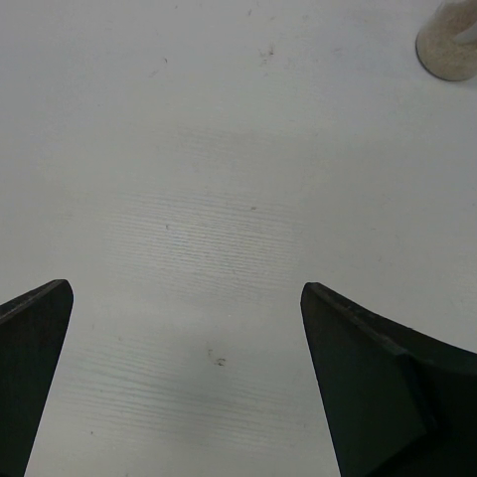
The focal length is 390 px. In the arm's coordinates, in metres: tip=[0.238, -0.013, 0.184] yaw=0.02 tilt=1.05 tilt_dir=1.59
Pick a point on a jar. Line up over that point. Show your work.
Jar: at (466, 32)
Going straight down, the gripper lands at: (195, 299)
Gap right in the picture ~ 0.207 m
Gap up in the picture ~ 0.200 m
Picture right, in the arm's axes = (cos(yaw), sin(yaw)) = (cos(0.02), sin(0.02)) = (1.000, 0.020)
Picture up, in the arm's axes = (-sin(yaw), cos(yaw)) = (-0.020, 1.000)
Move = gap right * picture right + gap up * picture up = 0.207 * (1.000, 0.020) + 0.200 * (-0.020, 1.000) = (0.203, 0.204) m
Target = tip + move = (0.238, -0.013) + (0.203, 0.204) = (0.441, 0.191) m
Distance to move = sqrt(0.203**2 + 0.204**2) = 0.288 m
Lined up already (within 0.02 m)? 0.288 >= 0.02, so no
